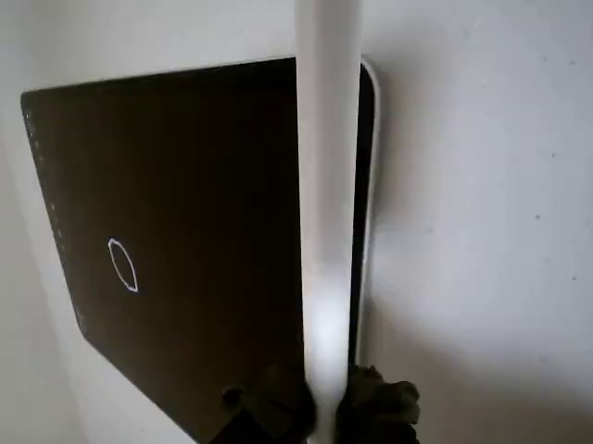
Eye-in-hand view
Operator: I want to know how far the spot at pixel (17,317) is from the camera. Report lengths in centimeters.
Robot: 37.8 cm
